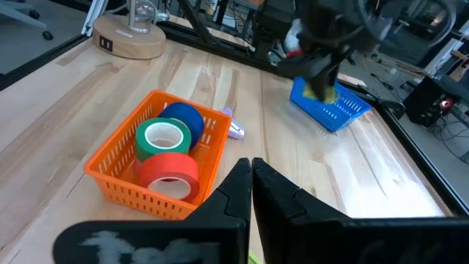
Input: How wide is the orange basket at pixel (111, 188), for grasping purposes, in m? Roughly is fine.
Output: 0.11 metres.
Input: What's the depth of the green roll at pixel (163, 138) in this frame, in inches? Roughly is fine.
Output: 11 inches.
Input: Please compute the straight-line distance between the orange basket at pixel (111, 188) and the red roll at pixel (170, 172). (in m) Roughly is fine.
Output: 0.05 metres.
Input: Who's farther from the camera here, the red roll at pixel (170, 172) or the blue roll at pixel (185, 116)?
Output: The blue roll.
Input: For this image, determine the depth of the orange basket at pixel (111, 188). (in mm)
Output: 214 millimetres.
